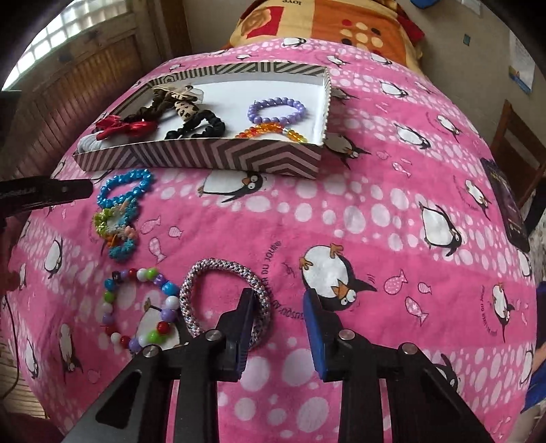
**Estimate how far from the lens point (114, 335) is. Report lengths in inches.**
About 4.1 in

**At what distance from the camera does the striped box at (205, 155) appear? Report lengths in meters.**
About 0.159 m

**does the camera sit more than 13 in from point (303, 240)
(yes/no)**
No

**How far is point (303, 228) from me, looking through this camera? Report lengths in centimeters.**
About 14.7 cm

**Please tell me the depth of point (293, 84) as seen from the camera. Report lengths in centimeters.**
About 25.6 cm

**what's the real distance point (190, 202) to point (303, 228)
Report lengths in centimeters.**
About 9.2 cm

